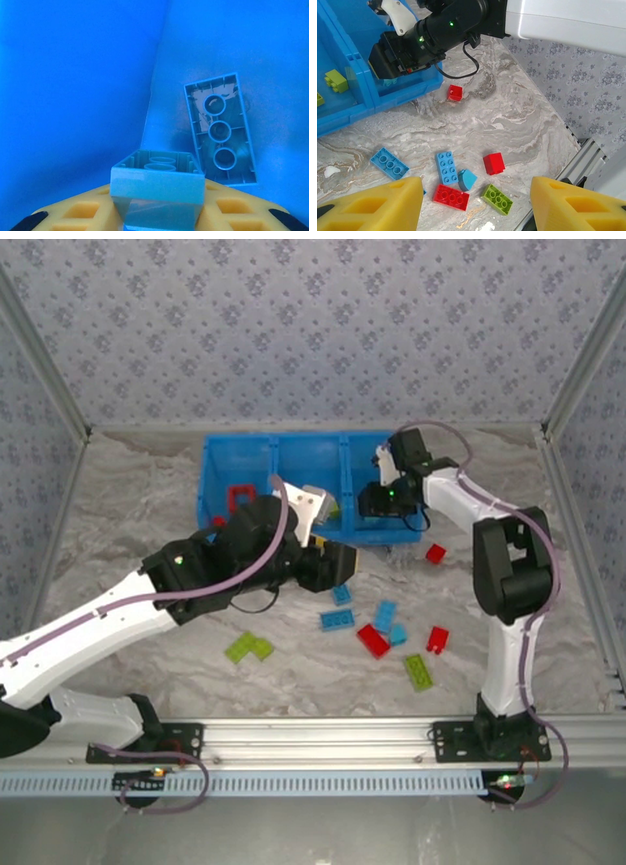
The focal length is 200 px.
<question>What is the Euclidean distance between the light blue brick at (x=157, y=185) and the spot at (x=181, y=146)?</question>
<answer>3.2 in</answer>
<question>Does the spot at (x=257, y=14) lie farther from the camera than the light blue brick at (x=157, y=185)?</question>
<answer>yes</answer>
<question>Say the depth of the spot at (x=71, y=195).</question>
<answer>3.5 in</answer>
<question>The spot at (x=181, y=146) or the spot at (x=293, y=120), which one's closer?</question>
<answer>the spot at (x=293, y=120)</answer>
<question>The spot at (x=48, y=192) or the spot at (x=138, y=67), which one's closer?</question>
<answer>the spot at (x=48, y=192)</answer>
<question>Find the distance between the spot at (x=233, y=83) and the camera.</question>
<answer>4.5 in</answer>
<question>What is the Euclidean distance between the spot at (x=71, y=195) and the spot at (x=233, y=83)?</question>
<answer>4.1 in</answer>
